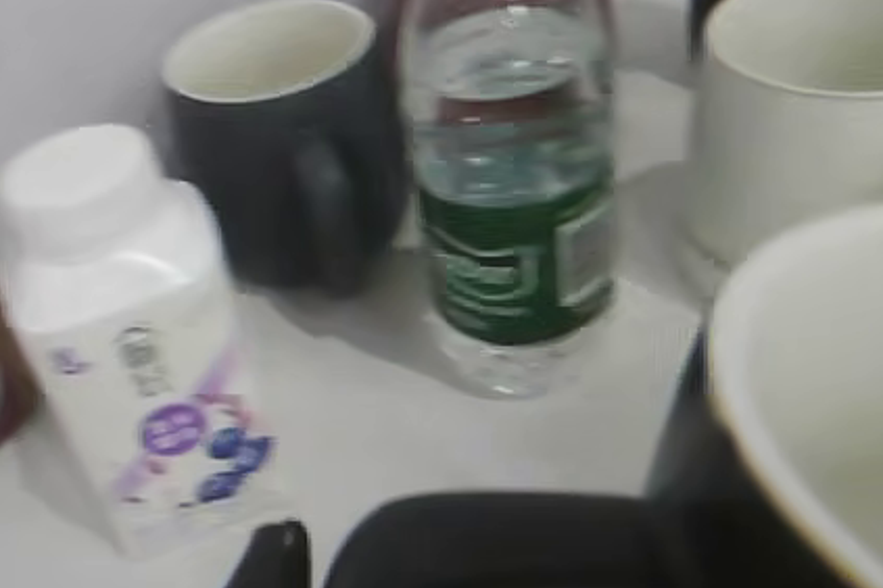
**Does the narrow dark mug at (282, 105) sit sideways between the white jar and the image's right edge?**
Yes.

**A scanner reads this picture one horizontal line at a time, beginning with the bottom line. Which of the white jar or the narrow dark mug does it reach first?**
The white jar.

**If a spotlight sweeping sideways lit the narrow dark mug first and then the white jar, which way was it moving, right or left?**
Left.

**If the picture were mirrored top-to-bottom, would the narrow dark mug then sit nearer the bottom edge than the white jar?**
Yes.

